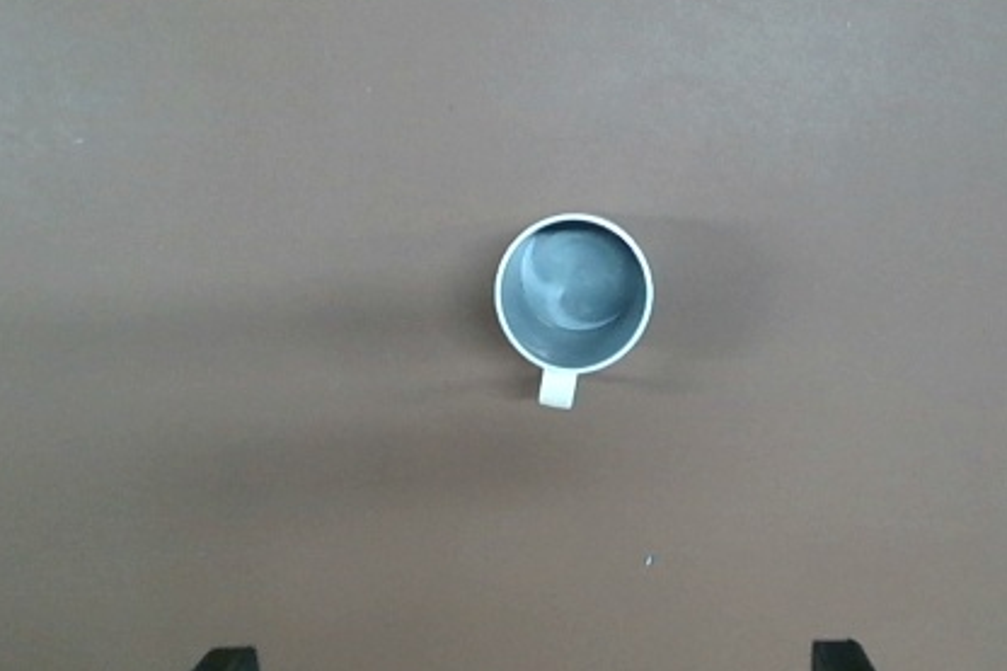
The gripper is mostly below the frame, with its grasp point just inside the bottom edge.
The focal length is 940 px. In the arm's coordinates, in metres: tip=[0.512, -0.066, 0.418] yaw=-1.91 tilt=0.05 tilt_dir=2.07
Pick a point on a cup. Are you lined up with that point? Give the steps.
Cup: pixel (572, 287)
Spot straight below the gripper: (601, 307)
Error right in the image: about -0.018 m
Error up in the image: about 0.013 m
Image right, in the arm's axes = (cos(yaw), sin(yaw)) = (cos(-1.91), sin(-1.91)) = (-0.333, -0.943)
Image up, in the arm's axes = (-sin(yaw), cos(yaw)) = (0.943, -0.333)
Move = error right * image right + error up * image up = -0.018 * (-0.333, -0.943) + 0.013 * (0.943, -0.333) = (0.018, 0.013) m
Goal = tip + move = (0.512, -0.066) + (0.018, 0.013) = (0.530, -0.053) m
Distance to move = sqrt(0.018^2 + 0.013^2) = 0.022 m
Lined up (within 0.02 m)? 0.022 >= 0.02, so no
